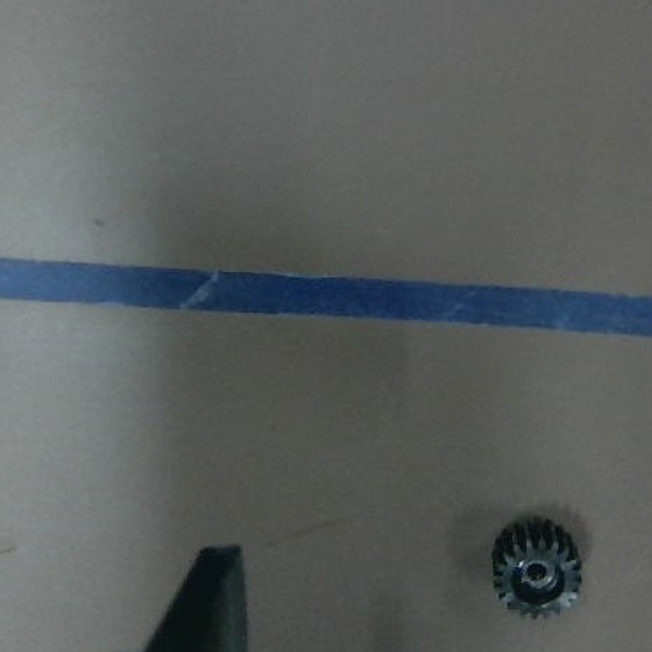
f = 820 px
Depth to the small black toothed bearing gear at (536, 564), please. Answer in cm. I'd say 21 centimetres.
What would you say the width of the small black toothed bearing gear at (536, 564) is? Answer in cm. roughly 2 centimetres
